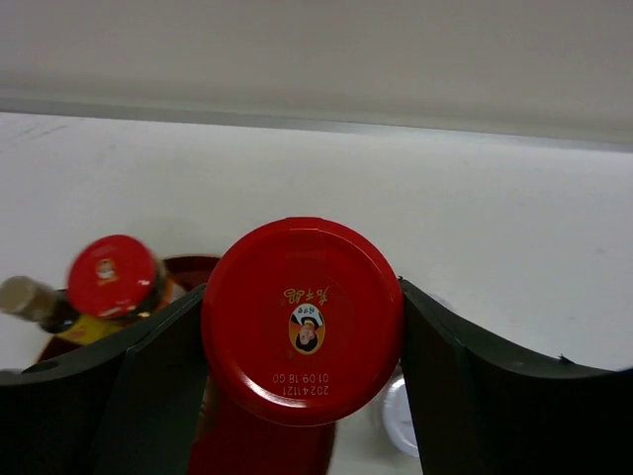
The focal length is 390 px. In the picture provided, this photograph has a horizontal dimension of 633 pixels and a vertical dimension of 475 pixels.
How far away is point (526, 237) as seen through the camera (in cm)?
44.5

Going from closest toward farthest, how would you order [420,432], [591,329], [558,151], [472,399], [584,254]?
[472,399] → [420,432] → [591,329] → [584,254] → [558,151]

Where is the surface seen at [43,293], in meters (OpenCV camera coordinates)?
(-0.199, 0.038, 0.278)

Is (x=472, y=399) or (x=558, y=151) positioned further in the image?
(x=558, y=151)

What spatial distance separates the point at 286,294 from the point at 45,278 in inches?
17.29

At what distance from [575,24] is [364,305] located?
1.305 ft

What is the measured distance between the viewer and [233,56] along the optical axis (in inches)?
17.23

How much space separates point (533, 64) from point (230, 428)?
480mm

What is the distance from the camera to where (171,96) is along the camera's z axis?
0.509m

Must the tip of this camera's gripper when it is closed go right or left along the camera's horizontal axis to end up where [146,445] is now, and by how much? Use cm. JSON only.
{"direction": "left", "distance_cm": 3.4}

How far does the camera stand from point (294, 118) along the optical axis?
522mm

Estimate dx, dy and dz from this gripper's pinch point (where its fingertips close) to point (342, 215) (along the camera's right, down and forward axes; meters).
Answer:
(0.034, -0.050, 0.313)

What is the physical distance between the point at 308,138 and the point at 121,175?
9.64 inches

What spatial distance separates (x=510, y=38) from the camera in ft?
1.245

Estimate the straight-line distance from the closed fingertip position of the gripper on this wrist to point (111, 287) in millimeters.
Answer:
203

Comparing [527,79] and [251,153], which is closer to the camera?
[527,79]

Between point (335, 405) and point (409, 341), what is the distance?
0.032 metres

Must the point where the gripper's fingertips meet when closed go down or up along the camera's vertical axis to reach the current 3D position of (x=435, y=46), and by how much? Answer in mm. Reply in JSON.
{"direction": "up", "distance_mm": 220}

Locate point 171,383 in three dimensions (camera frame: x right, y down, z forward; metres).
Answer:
(-0.039, 0.038, 0.103)

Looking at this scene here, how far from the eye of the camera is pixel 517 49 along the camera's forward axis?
0.391 m

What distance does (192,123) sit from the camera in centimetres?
52.5

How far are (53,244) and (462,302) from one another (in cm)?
47.4

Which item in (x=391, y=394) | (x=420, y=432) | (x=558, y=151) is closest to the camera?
(x=420, y=432)

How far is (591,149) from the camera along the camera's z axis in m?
0.493

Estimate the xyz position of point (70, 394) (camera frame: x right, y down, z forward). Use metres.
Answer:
(-0.040, 0.025, 0.062)

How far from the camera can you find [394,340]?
118 mm

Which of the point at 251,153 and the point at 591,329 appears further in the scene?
the point at 251,153
